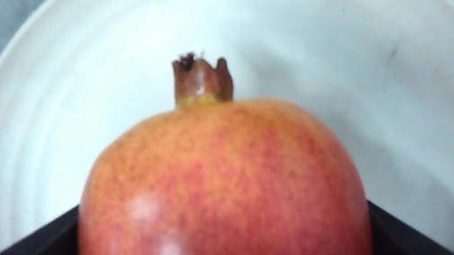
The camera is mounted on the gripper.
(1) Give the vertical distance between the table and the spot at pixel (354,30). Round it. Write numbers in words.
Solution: zero centimetres
